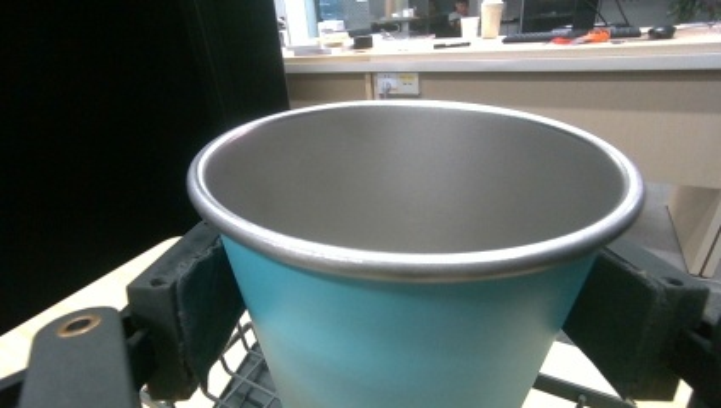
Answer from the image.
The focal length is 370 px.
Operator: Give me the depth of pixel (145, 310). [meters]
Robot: 0.066 meters.
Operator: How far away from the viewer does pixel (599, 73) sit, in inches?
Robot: Somewhere near 43.6 inches.
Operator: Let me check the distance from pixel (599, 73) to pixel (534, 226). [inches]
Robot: 50.5 inches or so.
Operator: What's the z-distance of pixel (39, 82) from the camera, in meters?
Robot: Close to 0.873 meters.
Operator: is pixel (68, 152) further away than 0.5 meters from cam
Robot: Yes.
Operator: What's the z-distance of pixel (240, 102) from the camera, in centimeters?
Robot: Pixel (240, 102) sits about 130.2 centimeters away.
